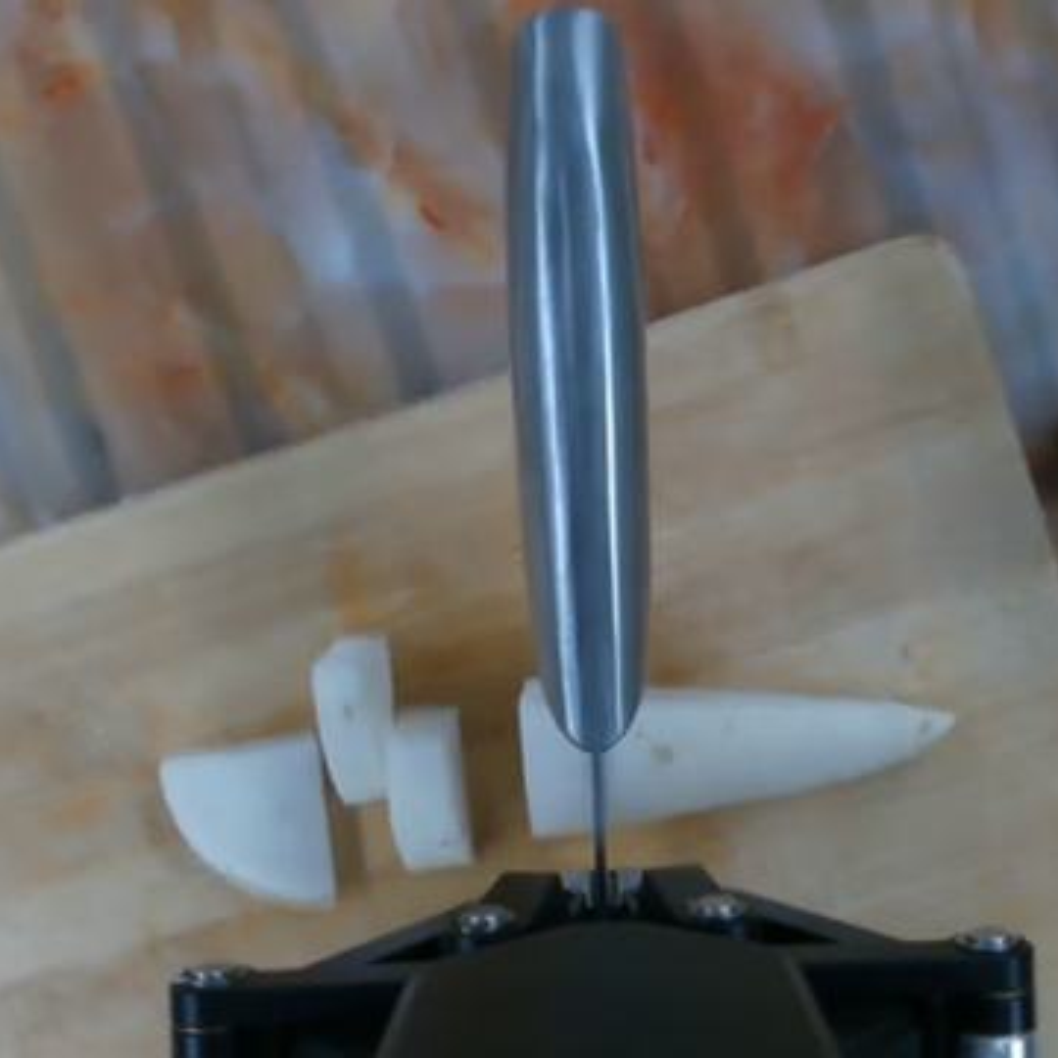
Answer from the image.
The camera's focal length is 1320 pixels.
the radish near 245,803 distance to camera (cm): 30.2
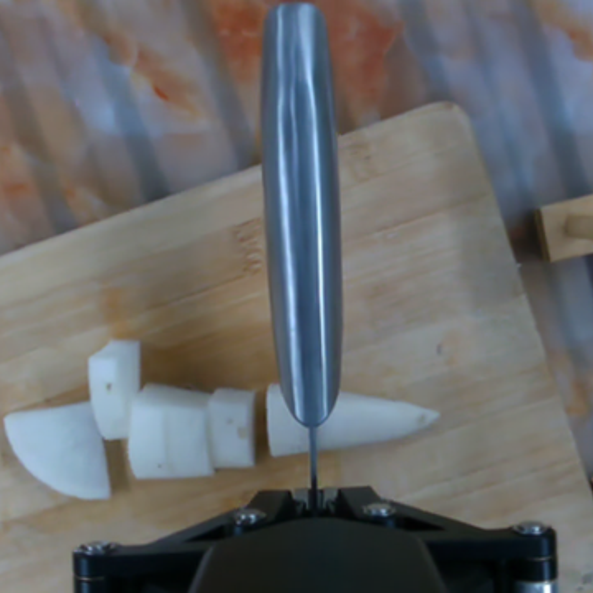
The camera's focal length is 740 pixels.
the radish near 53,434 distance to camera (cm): 28.9
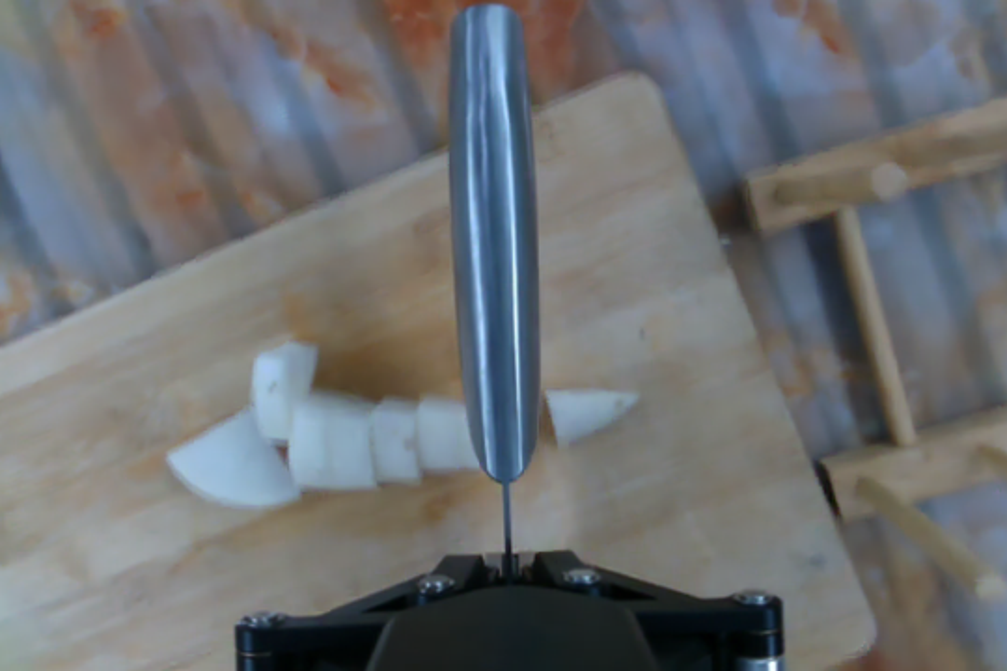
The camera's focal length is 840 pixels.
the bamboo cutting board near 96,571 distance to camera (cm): 33.4
